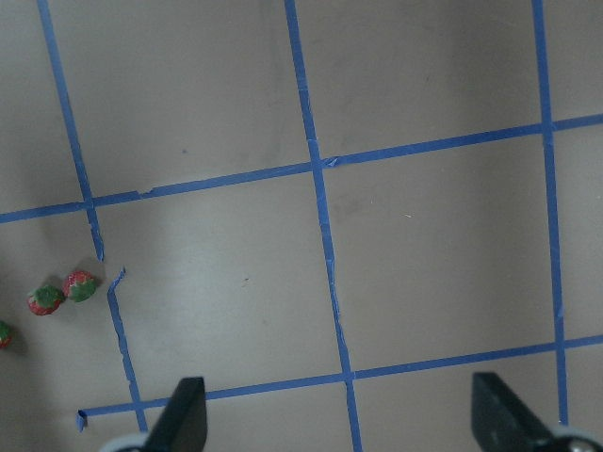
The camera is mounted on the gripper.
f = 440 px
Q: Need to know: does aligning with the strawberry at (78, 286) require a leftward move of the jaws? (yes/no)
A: Yes
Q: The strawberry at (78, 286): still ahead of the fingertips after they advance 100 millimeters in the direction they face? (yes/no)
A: Yes
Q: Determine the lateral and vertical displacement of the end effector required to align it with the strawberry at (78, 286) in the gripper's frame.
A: Left 244 millimeters and down 32 millimeters
